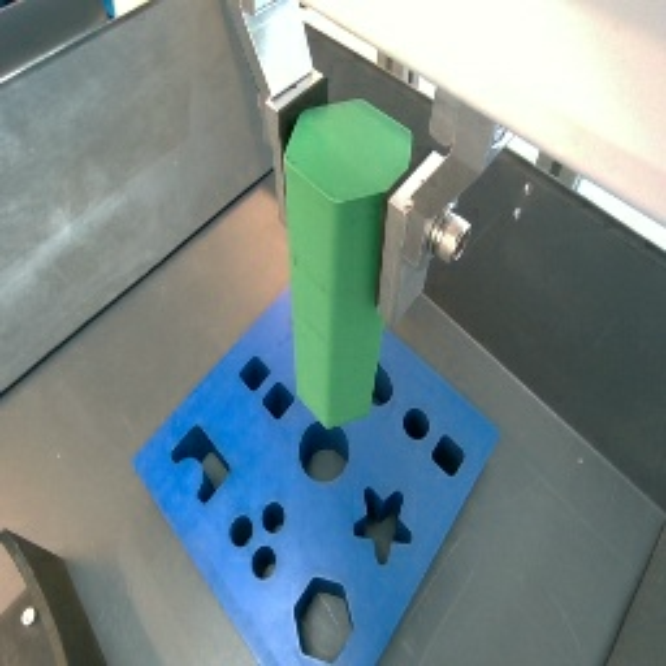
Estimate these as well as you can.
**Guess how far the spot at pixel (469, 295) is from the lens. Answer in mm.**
around 432mm

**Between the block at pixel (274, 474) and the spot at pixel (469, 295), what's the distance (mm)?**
around 247mm

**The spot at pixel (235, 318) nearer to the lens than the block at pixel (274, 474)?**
no

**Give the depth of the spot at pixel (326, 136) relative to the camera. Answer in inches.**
around 4.8in

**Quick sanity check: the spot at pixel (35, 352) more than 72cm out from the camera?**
no

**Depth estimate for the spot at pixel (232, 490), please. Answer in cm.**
around 33.8cm

